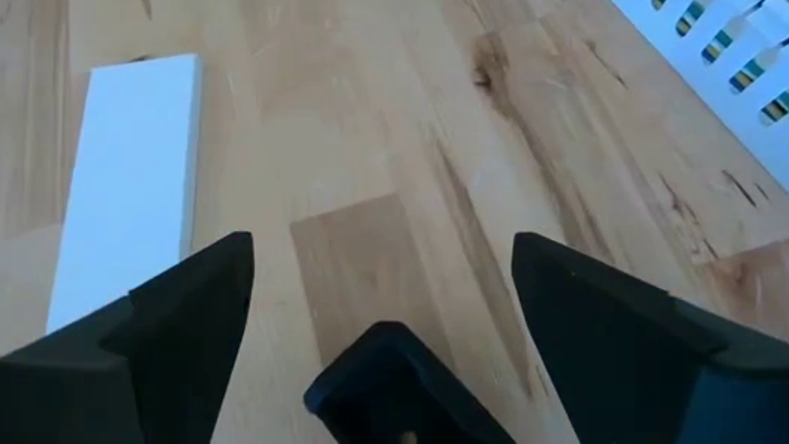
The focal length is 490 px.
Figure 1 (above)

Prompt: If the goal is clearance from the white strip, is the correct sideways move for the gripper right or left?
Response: right

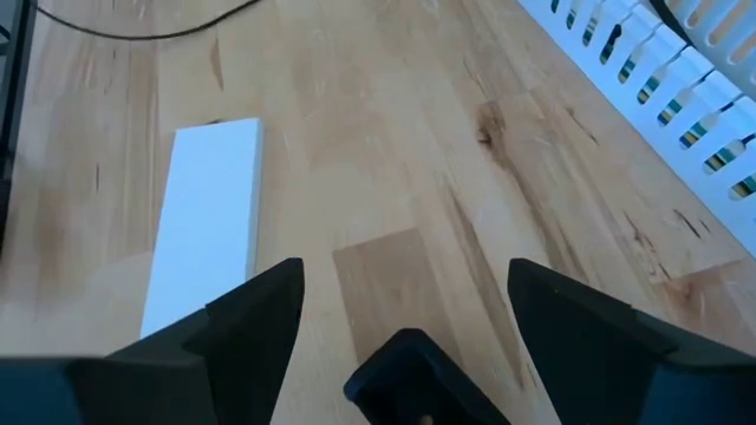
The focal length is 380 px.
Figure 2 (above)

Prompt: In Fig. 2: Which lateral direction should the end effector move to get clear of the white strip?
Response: right

